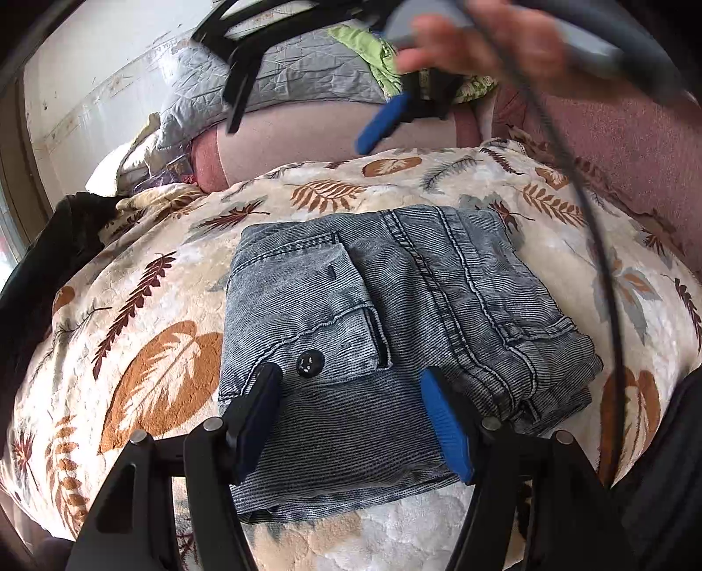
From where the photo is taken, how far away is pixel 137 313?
245 millimetres

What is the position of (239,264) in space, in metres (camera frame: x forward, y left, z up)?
(0.191, 0.083, 0.029)

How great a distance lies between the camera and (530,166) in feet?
1.506

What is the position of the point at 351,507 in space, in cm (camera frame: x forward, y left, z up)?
(10.4, -0.1, -10.1)

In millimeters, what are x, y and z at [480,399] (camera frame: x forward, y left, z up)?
(104, -58, -43)

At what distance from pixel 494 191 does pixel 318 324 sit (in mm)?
371

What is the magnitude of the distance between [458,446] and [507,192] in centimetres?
41.2

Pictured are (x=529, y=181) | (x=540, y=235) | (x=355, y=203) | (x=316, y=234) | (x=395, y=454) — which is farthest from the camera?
(x=529, y=181)

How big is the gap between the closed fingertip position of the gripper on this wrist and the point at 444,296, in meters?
0.066

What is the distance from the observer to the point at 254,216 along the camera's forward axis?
0.379m

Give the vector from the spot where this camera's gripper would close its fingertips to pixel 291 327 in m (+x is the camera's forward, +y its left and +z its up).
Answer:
(0.004, 0.029, 0.022)

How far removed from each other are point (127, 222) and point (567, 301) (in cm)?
81.6

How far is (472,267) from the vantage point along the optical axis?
162 millimetres

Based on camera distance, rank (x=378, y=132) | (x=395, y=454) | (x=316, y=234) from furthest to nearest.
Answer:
1. (x=316, y=234)
2. (x=378, y=132)
3. (x=395, y=454)

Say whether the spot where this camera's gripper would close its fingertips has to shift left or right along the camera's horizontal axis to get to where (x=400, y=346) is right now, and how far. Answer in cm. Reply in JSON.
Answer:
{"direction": "right", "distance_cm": 2.4}

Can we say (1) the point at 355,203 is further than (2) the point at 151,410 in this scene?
Yes

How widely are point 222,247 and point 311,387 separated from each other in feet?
0.892

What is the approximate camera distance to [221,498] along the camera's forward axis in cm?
4.4

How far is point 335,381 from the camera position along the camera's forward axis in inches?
4.54

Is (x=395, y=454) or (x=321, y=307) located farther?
(x=321, y=307)

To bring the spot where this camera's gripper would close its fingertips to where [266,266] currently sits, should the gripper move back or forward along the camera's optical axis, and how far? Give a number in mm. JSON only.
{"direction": "forward", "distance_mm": 48}

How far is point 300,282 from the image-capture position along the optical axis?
159 millimetres

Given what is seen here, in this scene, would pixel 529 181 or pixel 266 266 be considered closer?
pixel 266 266

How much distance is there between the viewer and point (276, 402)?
10.1 centimetres

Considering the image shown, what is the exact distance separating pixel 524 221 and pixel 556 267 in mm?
103

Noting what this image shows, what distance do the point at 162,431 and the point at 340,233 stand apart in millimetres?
195

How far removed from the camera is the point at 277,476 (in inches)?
3.38
